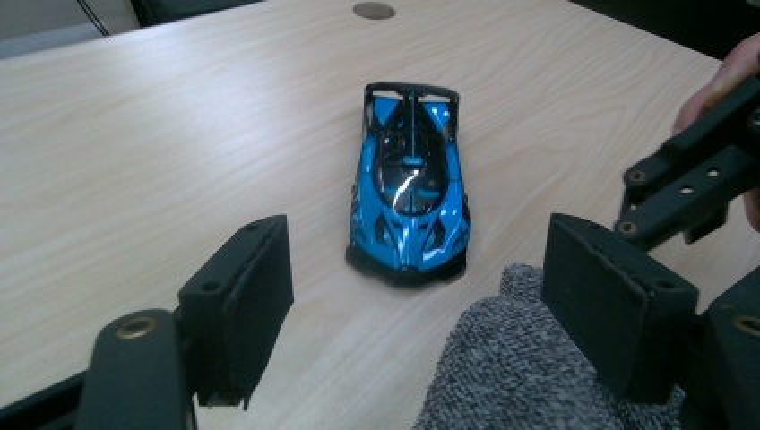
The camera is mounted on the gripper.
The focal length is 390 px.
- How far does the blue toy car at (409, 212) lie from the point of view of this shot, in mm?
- About 216 mm.
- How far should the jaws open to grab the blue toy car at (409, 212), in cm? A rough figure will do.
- About 6 cm.
